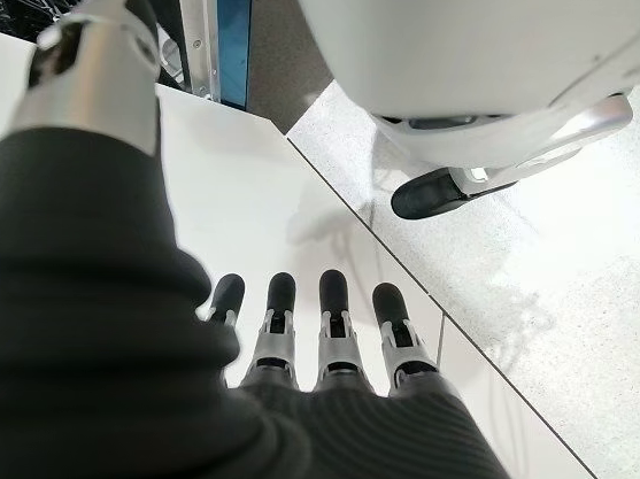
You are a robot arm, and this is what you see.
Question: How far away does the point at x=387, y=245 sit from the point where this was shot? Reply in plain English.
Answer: About 23.8 in from the camera.

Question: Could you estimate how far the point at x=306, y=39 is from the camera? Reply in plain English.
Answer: Its depth is about 23.7 in.

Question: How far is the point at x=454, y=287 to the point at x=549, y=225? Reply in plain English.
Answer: The distance is about 6.1 in.

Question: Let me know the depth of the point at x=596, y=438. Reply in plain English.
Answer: It's 21.8 in away.

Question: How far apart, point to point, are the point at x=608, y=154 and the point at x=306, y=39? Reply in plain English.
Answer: Roughly 18.5 in.

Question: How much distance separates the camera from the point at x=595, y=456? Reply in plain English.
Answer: I'd say 21.9 in.

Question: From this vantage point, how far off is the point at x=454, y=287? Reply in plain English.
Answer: Roughly 23.1 in.

